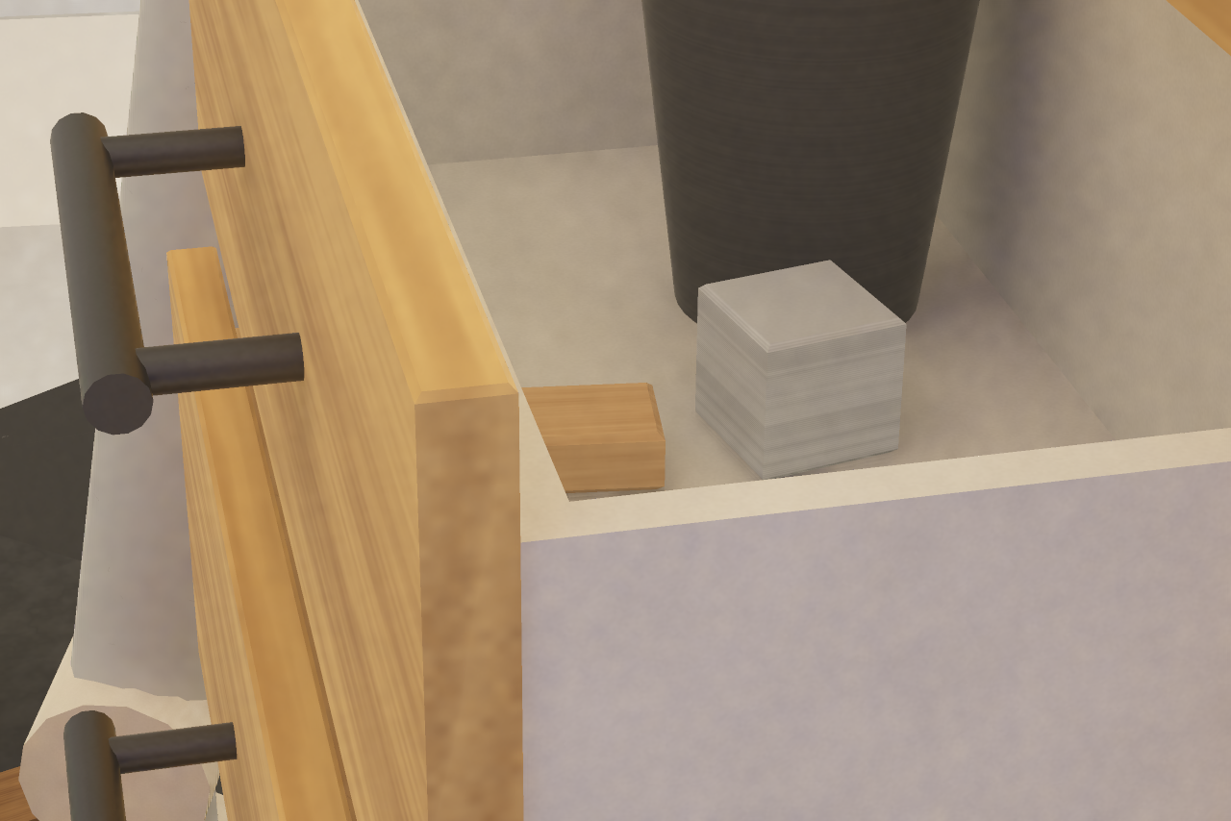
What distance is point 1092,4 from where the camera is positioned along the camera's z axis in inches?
20.54

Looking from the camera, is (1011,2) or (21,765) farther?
(21,765)

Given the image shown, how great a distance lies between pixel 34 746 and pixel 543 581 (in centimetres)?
68.8

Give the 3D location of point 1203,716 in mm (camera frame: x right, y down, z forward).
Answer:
(78, 40, 357)

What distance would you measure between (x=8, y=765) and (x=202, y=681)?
20.0 centimetres

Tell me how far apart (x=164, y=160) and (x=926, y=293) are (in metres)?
0.17

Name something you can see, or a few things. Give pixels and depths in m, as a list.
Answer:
- block [601,435]: 0.507 m

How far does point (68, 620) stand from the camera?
124.4 centimetres

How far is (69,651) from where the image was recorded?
102.0cm

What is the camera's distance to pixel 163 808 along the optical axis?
983 mm

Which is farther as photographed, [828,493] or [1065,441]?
[1065,441]

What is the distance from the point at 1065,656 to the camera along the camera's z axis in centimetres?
34.7

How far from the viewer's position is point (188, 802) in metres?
0.98

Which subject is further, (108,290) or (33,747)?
(33,747)

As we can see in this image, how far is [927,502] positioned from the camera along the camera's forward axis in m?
0.33

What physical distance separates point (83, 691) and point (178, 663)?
3.6 cm

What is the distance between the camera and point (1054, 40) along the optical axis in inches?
21.36

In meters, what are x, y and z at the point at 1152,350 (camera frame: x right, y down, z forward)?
(0.101, -0.011, 0.510)
